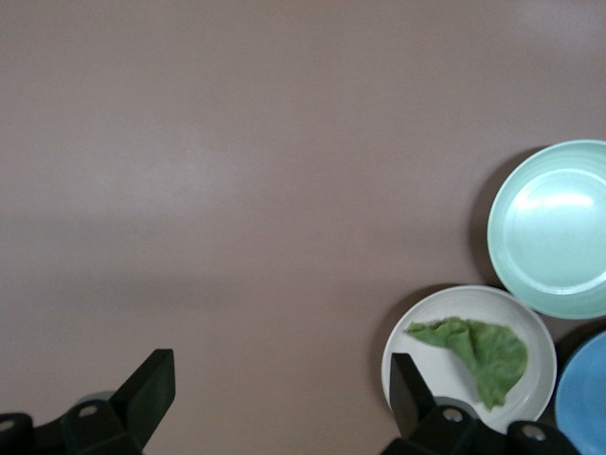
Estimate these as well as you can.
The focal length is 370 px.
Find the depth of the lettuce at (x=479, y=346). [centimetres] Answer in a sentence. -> The range from the camera to the lettuce at (x=479, y=346) is 42.2 centimetres.
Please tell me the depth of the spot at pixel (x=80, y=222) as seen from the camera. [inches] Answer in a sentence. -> The spot at pixel (x=80, y=222) is at a depth of 18.1 inches.
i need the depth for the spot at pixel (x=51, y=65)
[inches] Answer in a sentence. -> From the lens, the spot at pixel (x=51, y=65) is about 17.5 inches away.
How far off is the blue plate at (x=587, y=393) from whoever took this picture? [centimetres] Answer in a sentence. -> Measured from the camera, the blue plate at (x=587, y=393) is 43.2 centimetres away.
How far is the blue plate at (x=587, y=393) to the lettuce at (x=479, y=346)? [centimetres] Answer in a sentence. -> Measured in 3D, the distance from the blue plate at (x=587, y=393) to the lettuce at (x=479, y=346) is 14.6 centimetres.
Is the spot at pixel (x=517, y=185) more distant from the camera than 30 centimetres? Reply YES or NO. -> YES.
